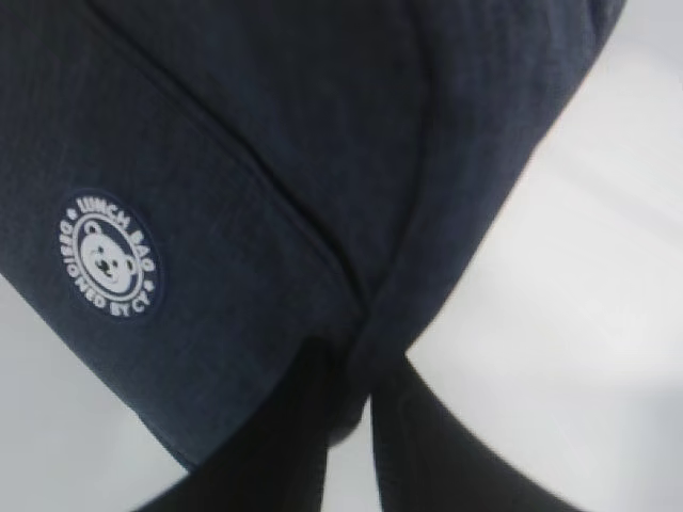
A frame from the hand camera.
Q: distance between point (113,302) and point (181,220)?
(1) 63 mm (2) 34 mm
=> 2
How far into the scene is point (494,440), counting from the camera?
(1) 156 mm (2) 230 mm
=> 2
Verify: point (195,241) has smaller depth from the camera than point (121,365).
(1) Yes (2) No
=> 1
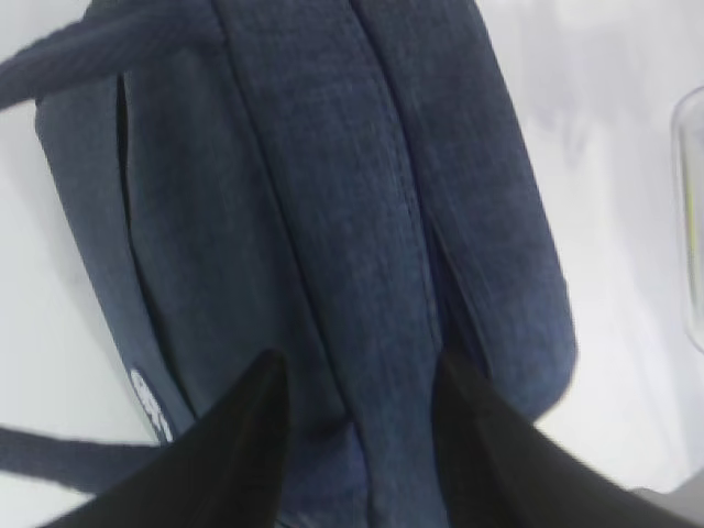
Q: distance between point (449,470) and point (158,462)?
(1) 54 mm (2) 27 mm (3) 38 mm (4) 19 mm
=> 1
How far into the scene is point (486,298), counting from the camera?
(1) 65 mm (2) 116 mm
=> 2
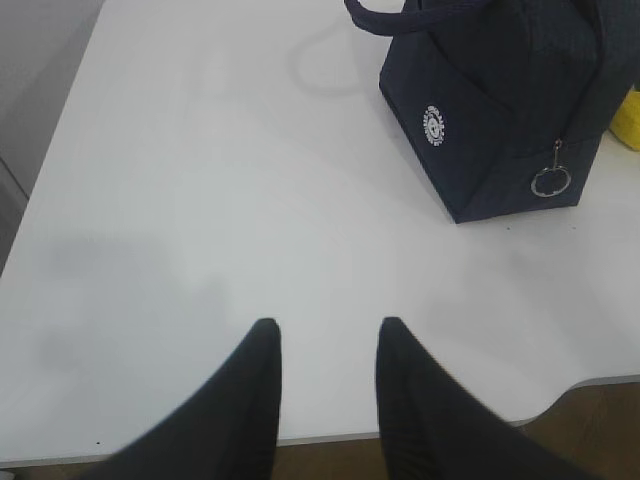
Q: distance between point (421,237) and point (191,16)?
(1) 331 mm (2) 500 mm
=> 1
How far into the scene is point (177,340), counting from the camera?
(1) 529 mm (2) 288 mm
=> 2
